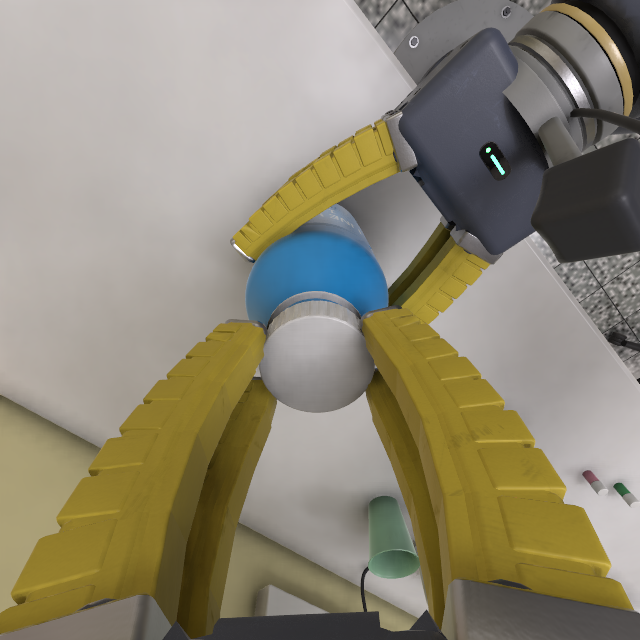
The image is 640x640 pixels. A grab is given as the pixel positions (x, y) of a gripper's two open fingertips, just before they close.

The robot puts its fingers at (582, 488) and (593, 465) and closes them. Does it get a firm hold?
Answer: Yes

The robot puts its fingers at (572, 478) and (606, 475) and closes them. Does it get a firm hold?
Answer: Yes

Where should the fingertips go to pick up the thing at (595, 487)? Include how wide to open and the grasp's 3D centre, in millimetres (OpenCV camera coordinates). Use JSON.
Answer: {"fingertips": [[578, 482], [602, 471]], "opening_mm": 36, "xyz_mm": [396, 230, 480]}

